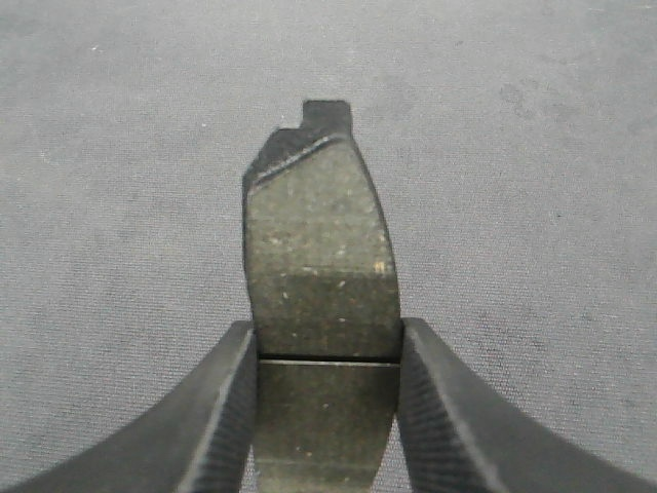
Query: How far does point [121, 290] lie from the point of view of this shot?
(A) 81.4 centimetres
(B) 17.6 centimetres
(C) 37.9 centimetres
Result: C
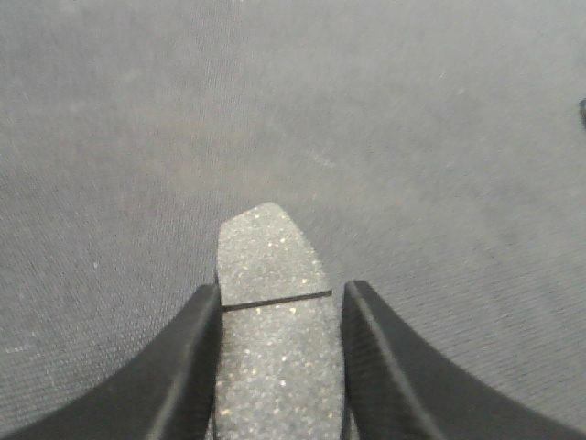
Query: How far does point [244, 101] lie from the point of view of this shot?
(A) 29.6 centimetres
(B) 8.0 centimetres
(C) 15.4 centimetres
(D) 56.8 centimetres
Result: A
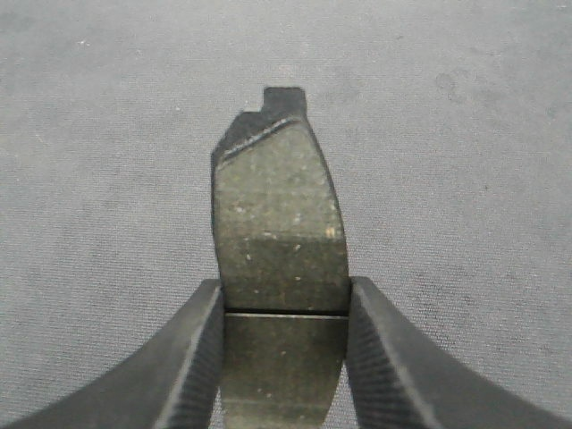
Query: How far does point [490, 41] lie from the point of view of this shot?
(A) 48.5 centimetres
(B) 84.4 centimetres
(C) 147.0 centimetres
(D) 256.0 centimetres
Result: A
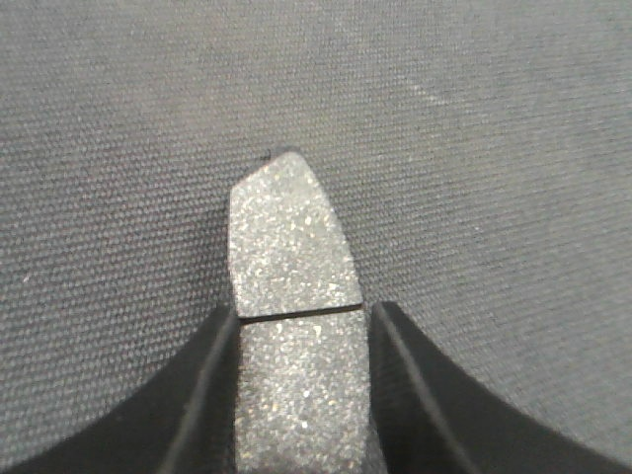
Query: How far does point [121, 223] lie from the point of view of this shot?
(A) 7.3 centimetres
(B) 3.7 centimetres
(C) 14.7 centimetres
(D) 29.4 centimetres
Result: C
